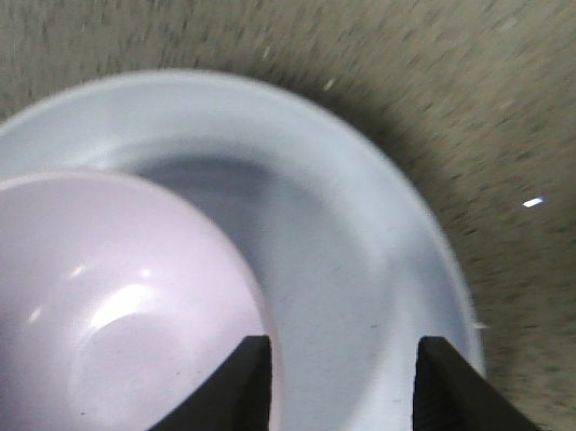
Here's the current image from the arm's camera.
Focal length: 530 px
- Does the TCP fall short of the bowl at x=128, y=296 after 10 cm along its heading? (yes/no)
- No.
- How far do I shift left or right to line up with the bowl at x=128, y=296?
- 0.079 m to the left.
